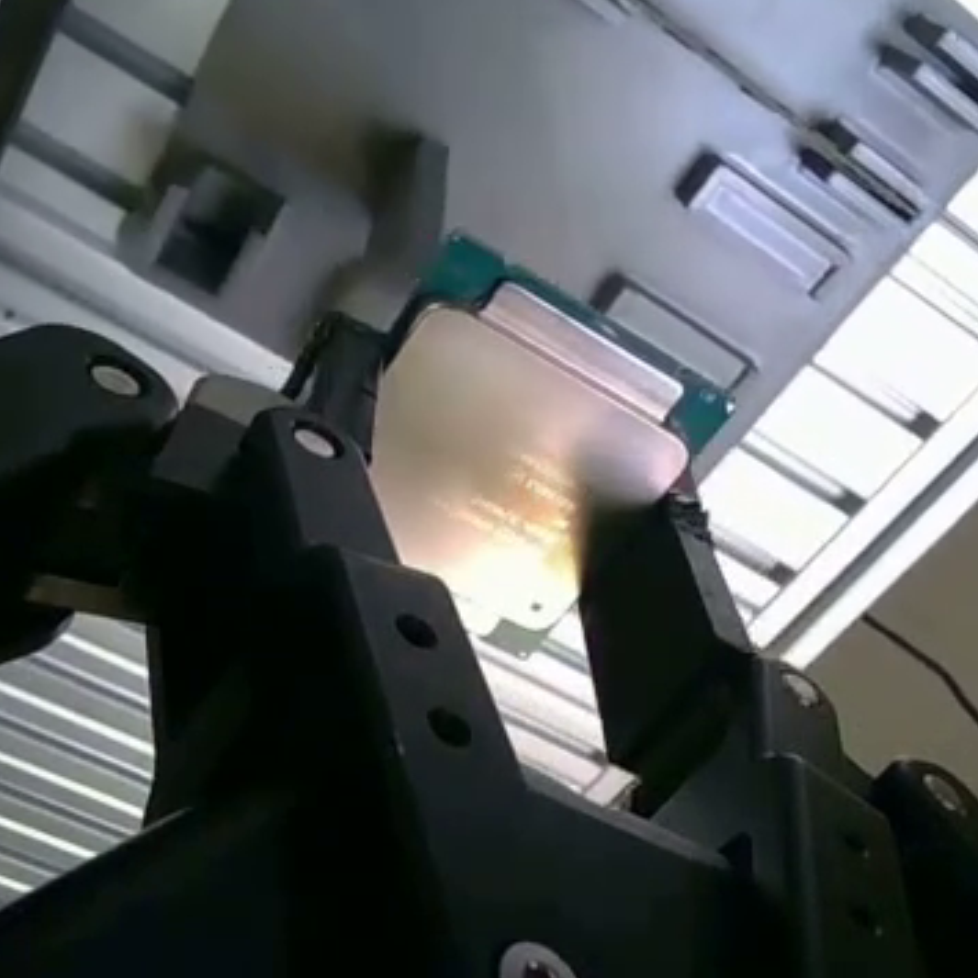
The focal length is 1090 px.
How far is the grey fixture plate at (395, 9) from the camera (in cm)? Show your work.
Actual span: about 23.4 cm
Opposite edges: (216, 33), (958, 187)
Span in pixels = sqrt((958 - 216)^2 + (187 - 33)^2) = 758 px
Distance from the camera = focal length * actual span / span in pixels = 1090 * 23.4 / 758 = 33.6 cm
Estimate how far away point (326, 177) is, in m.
0.34
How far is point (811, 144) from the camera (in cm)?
33.8
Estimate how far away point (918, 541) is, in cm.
42.5
